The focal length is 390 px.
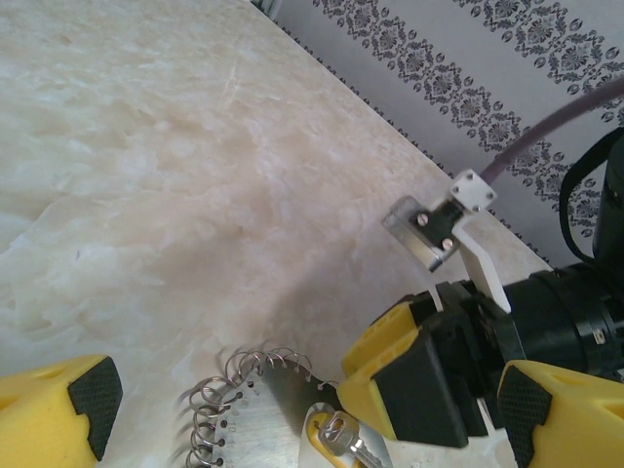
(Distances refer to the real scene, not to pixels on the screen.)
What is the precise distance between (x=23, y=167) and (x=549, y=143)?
0.655m

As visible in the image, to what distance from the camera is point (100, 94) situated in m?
0.343

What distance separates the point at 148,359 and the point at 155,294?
44 mm

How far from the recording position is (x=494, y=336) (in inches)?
7.05

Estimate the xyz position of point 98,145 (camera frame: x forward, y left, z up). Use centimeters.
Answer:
(30.6, 16.6, 7.4)

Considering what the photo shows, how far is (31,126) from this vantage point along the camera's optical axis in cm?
28.7

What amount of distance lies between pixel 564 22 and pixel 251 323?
0.576 metres

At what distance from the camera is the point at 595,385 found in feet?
0.248

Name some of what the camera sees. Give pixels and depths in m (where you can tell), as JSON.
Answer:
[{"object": "key", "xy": [343, 437], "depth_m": 0.246}, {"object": "keyring", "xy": [244, 414]}]

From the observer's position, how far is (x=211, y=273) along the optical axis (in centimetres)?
28.3

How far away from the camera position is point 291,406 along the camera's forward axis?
0.817ft

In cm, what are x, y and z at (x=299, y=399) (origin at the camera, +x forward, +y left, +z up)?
(25.4, 0.4, -10.8)

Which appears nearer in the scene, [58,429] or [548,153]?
[58,429]

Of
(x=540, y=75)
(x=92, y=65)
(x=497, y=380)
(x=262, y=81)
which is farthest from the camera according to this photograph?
(x=540, y=75)

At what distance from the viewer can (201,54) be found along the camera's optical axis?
46.8cm

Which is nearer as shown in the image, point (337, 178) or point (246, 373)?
point (246, 373)

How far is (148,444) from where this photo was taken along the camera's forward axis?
20.1cm

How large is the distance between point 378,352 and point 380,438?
0.063 metres
